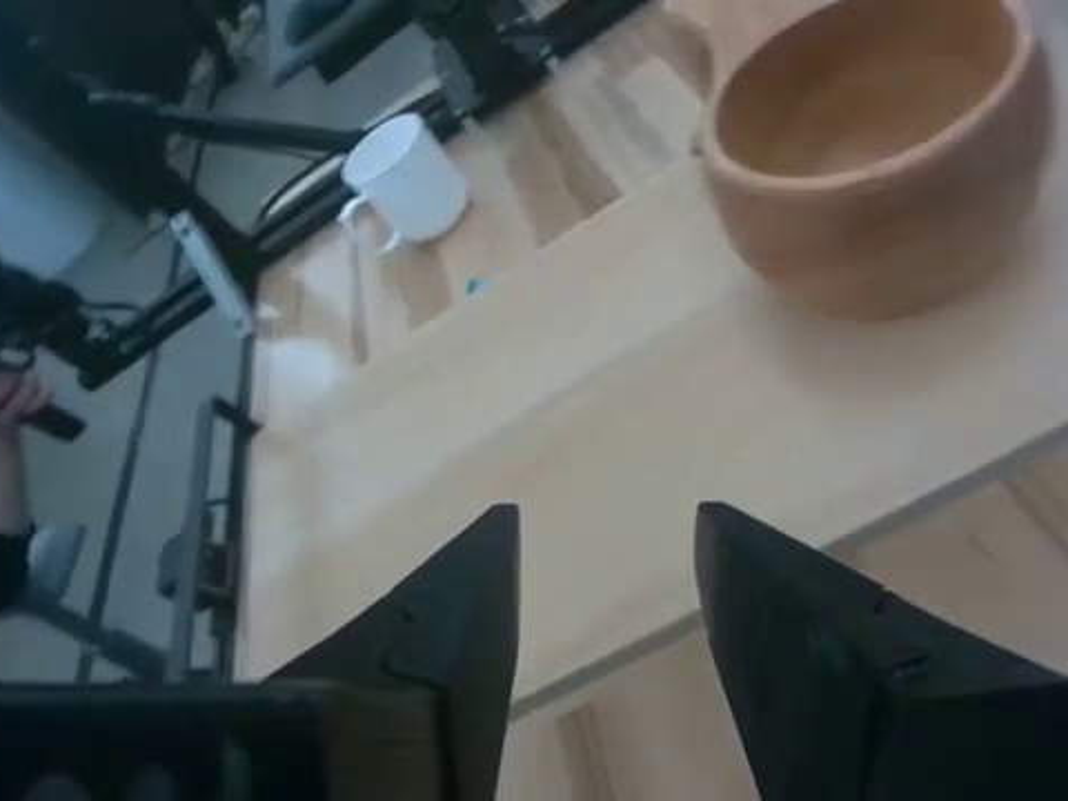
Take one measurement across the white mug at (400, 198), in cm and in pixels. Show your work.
Actual size ≈ 10.4 cm
Opposite edges: (361, 143), (429, 239)
Apparent size = √((429 - 361)² + (239 - 143)²) = 118 px
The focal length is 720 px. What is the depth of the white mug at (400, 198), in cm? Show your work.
Distance = focal length · actual size / apparent size = 720 · 10.4 / 118 = 63.5 cm
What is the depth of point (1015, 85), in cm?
17.0
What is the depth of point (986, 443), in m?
0.192
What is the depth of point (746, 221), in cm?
20.8
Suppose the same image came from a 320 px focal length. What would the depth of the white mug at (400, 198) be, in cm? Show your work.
Distance = focal length · actual size / apparent size = 320 · 10.4 / 118 = 28.2 cm
